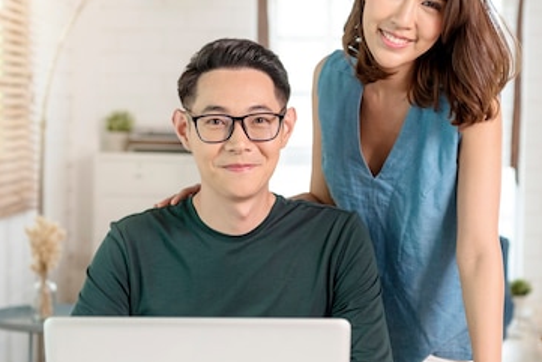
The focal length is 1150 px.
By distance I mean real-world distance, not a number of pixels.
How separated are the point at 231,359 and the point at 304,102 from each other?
522 cm

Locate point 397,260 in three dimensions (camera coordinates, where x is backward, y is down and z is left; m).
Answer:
(-2.15, 0.15, -0.24)

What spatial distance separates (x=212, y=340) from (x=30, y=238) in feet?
9.84

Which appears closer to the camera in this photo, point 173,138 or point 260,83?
point 260,83

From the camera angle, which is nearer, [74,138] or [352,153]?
[352,153]

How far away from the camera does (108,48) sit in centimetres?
622

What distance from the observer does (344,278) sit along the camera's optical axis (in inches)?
75.4

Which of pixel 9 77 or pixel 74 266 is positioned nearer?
pixel 9 77

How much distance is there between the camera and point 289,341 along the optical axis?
128 centimetres

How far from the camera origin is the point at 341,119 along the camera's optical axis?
7.29ft

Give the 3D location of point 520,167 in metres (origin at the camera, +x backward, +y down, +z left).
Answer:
(-6.33, -0.07, -1.38)

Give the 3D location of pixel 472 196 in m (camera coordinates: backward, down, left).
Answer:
(-2.04, 0.03, -0.36)

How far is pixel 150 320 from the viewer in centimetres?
129

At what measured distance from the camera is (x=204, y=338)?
1.29 meters

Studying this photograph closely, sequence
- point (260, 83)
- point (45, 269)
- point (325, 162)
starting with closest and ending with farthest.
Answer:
point (260, 83), point (325, 162), point (45, 269)

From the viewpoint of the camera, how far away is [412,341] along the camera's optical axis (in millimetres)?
2144

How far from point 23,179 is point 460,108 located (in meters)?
3.30

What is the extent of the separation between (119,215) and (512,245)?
220cm

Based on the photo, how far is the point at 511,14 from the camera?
6266mm

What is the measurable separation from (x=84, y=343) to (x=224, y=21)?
5.03 meters

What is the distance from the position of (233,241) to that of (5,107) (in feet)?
9.86

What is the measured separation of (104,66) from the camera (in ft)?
20.4

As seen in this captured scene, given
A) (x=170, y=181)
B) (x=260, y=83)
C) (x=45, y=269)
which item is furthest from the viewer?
(x=170, y=181)
